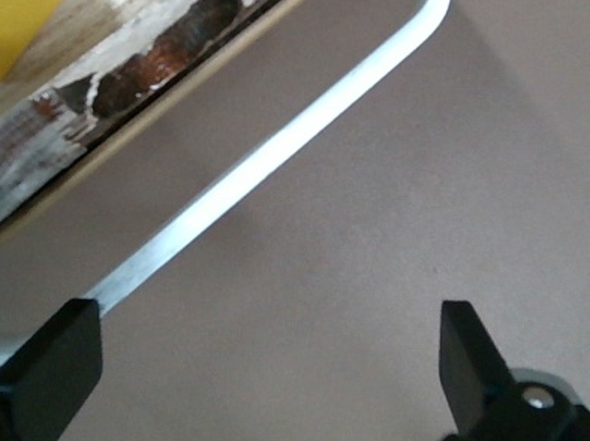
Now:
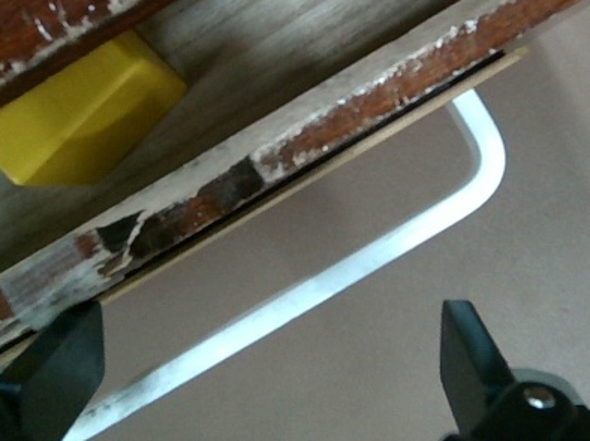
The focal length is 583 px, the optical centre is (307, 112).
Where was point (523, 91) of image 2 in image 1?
out of view
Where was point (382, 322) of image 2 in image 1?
[220, 101]
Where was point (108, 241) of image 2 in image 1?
moved
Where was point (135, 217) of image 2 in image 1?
moved
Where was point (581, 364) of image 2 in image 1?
[415, 106]
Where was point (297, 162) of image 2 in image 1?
moved
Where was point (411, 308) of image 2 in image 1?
[247, 83]
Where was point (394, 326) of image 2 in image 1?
[233, 103]
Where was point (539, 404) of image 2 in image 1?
on the gripper
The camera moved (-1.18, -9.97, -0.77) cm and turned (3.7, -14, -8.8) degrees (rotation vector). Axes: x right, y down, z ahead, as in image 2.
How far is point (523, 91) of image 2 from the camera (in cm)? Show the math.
Same point in image 1: out of view, so can't triangulate
Depth by eye ≈ 32.1 cm
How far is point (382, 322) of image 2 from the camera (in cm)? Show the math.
Same point in image 1: (220, 101)
Lens distortion: small
Without the rotation = (220, 101) rotated by (-3.7, 14, 8.8) degrees = (363, 136)
Disparity in y = 136 - 322 = -186 px
Pixels from centre = 136 - 112 = 24 px
Depth = (focal length * move down - pixels from centre * move ahead) / disparity = (583 * (-9.97) - 24 * (-0.77)) / (-186) = (-5812.51 - (-18.48)) / (-186) = -5794.03 / (-186) = 31.2 cm
